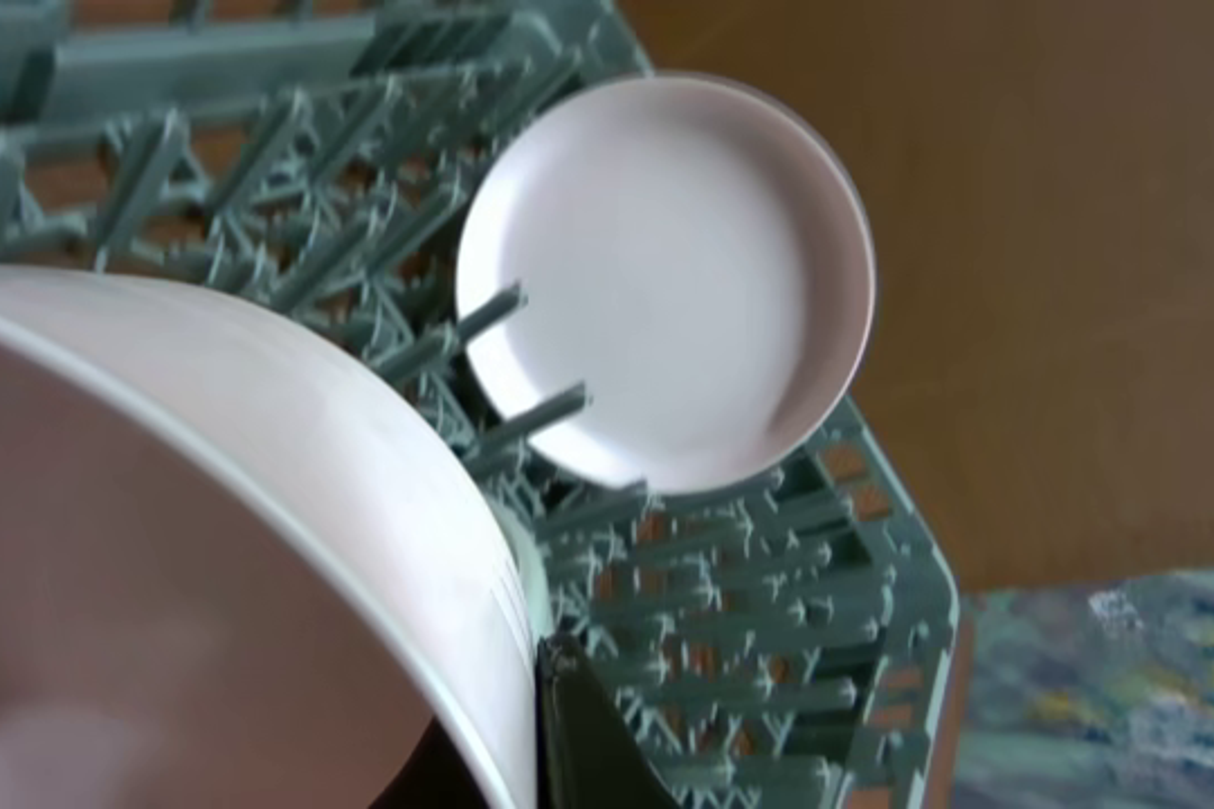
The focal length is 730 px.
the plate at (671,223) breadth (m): 0.18
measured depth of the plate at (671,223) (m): 0.34
